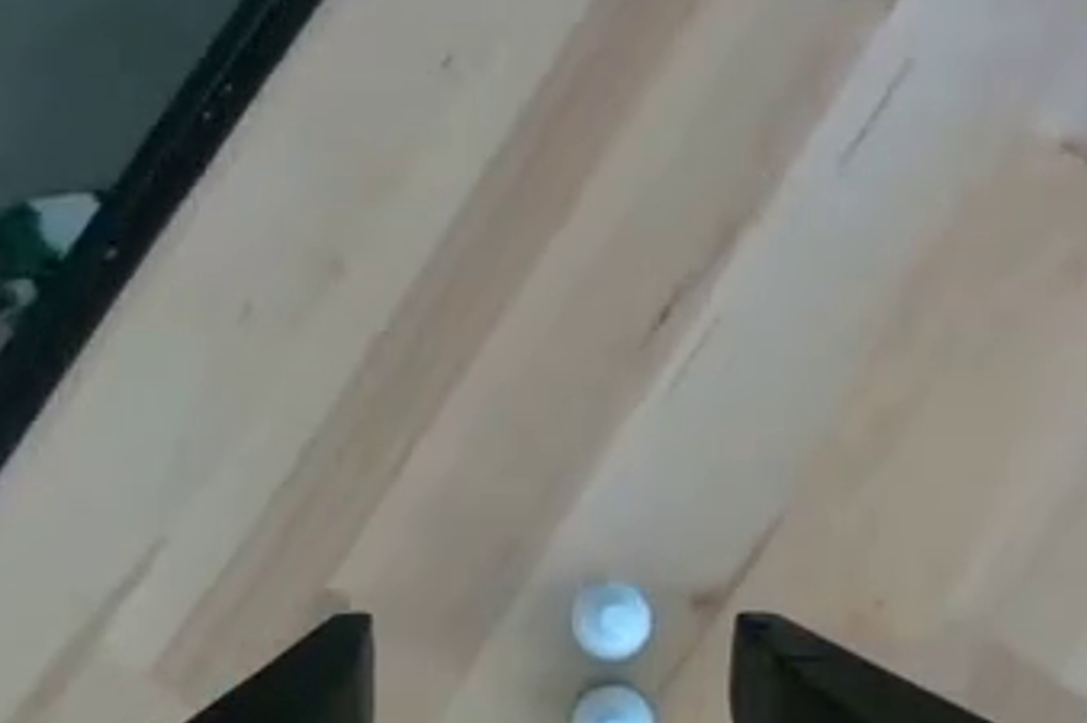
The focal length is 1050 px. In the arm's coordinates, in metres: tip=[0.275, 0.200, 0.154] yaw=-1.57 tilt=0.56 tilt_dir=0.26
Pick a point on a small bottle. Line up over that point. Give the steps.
Small bottle: pixel (612, 718)
Spot straight below the gripper: (614, 683)
Error right in the picture ≈ -0.001 m
Error up in the picture ≈ -0.008 m
Picture right, in the arm's axes = (cos(yaw), sin(yaw)) = (cos(-1.57), sin(-1.57)) = (0.001, -1.000)
Picture up, in the arm's axes = (-sin(yaw), cos(yaw)) = (1.000, 0.001)
Move = error right · picture right + error up · picture up = -0.001 · (0.001, -1.000) + (-0.008) · (1.000, 0.001) = (-0.008, 0.001) m
Goal = tip + move = (0.275, 0.200) + (-0.008, 0.001) = (0.267, 0.201) m
Length of the move = √((-0.008)² + 0.001²) = 0.008 m
Lined up already (within 0.02 m)? 0.008 < 0.02, so yes
